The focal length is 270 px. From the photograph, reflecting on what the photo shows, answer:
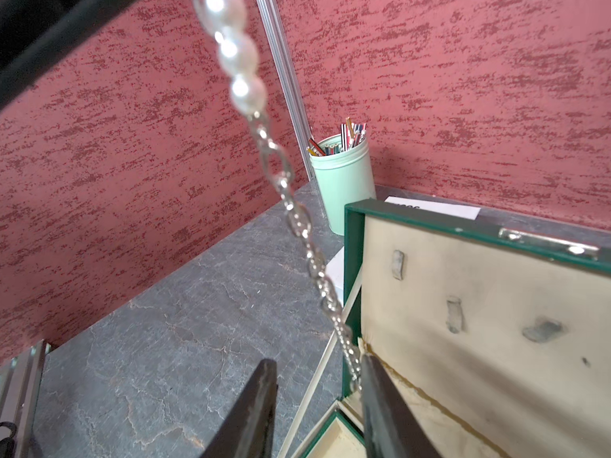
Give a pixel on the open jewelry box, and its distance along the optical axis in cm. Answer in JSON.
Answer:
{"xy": [352, 243], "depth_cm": 19.8}

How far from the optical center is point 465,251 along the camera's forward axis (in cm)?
14.8

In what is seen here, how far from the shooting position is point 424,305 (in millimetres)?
174

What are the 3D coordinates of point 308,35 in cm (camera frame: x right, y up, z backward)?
(0.8, 41.7, -60.4)

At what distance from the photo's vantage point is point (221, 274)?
21.49 inches

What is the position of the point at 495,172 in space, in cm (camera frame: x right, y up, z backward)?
(33.1, 9.2, -44.8)

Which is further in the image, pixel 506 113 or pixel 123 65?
pixel 123 65

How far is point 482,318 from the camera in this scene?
14.9 centimetres

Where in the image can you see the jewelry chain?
(301, 223)

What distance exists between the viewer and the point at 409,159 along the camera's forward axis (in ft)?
1.859

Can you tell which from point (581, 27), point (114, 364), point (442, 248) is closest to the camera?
point (442, 248)

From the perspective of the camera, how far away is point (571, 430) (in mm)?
130

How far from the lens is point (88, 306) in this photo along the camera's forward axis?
0.582m

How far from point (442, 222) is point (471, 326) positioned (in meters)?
0.061

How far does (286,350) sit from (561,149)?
0.469 metres

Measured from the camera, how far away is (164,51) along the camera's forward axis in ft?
1.793

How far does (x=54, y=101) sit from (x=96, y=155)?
0.096m

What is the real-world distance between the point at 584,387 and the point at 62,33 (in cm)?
21.6

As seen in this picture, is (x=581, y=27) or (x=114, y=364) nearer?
(x=581, y=27)
